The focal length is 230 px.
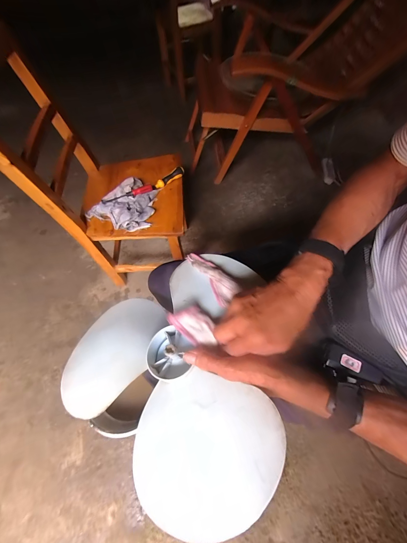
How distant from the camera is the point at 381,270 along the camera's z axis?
12.41 inches

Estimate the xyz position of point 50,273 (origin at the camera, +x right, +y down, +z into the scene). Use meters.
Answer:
(-0.714, 0.007, 1.047)

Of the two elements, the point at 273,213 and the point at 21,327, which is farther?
the point at 273,213

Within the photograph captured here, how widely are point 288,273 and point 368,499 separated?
88.2 cm

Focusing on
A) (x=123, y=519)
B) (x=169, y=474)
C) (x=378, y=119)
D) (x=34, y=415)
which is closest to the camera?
(x=169, y=474)

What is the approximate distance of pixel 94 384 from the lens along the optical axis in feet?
1.097

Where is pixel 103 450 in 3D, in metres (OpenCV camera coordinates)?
(-0.324, 0.579, 0.728)

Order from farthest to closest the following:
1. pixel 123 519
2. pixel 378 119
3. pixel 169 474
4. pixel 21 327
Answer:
pixel 378 119, pixel 21 327, pixel 123 519, pixel 169 474

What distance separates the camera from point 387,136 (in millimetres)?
1381

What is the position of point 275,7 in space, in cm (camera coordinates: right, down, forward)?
(33.6, -122.3, 104.4)

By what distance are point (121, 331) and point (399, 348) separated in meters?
0.402

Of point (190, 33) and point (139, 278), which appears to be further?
point (190, 33)

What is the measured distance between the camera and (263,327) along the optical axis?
0.867 ft

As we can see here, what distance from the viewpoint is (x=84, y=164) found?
763 mm

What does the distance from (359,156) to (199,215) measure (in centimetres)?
118.9

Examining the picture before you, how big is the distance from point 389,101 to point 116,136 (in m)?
1.716

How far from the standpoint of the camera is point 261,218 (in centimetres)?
116.8

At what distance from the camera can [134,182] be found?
28.07 inches

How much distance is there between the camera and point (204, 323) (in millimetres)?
336

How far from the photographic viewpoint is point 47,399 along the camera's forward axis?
32.08 inches

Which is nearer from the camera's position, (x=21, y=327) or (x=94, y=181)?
(x=94, y=181)

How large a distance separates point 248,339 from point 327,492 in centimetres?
79.9

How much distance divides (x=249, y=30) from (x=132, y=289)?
135.2 centimetres
